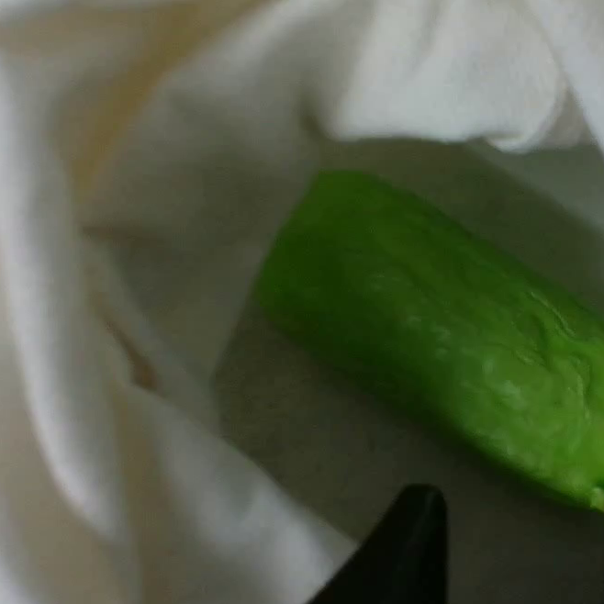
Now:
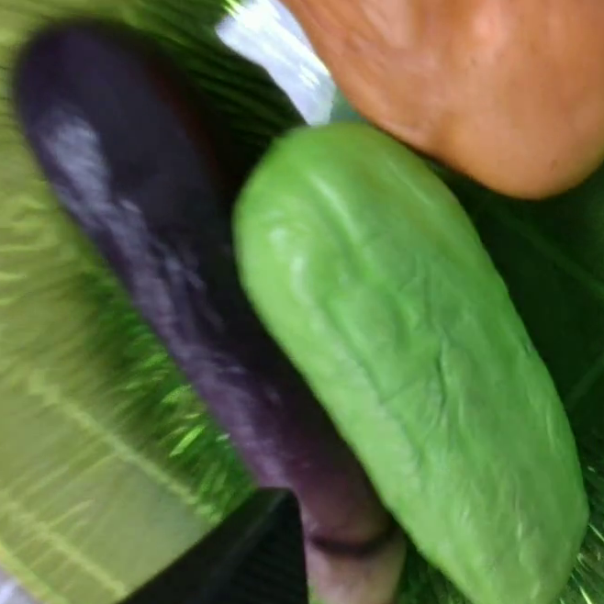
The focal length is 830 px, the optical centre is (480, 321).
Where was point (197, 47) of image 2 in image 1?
out of view
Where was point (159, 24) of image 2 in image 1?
out of view
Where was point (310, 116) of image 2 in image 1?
out of view
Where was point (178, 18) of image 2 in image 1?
out of view
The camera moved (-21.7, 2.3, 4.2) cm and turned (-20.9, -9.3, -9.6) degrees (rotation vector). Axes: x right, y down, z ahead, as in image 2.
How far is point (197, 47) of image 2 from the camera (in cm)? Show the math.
Match in image 1: out of view, so can't triangulate
Estimated depth ≈ 21.0 cm
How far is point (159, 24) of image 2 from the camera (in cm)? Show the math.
Match in image 1: out of view, so can't triangulate
Estimated depth ≈ 20.9 cm
